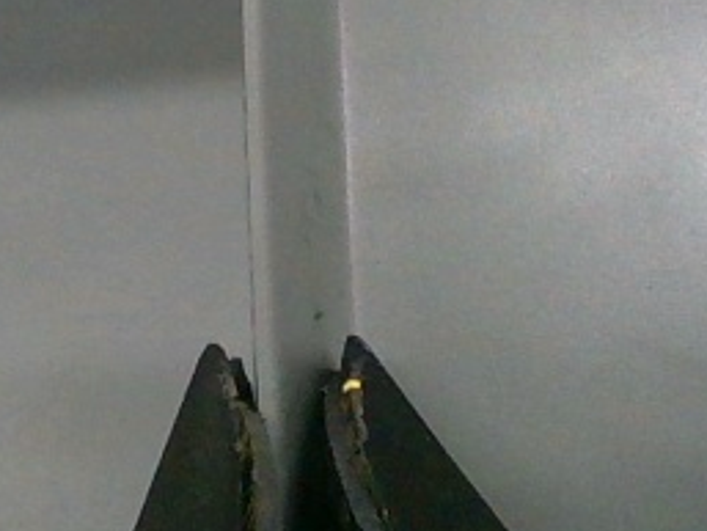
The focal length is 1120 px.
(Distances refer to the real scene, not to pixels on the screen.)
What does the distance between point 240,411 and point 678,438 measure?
0.148 ft

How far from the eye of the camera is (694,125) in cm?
11.6

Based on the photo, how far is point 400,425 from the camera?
8.7 cm

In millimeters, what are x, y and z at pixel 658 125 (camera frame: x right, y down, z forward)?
(30, -14, 115)

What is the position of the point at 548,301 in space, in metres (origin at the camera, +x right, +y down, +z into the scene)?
(0.018, 0.003, 0.110)

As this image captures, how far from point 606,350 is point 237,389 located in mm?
40

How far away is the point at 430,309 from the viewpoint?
109 mm

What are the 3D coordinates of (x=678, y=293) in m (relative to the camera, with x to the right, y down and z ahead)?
(0.030, 0.002, 0.112)

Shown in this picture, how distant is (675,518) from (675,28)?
48 millimetres

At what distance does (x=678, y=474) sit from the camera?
10.9cm

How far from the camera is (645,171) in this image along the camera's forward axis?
0.374ft

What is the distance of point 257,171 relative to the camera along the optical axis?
93 mm

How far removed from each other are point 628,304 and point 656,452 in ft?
0.04

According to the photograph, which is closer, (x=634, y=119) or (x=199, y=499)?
(x=199, y=499)

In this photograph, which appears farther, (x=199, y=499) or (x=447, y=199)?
(x=447, y=199)

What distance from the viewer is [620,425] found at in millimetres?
110

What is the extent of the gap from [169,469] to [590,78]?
0.06 metres

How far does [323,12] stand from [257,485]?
0.170 ft

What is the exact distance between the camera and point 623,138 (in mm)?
114

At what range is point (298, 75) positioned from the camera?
0.10 m
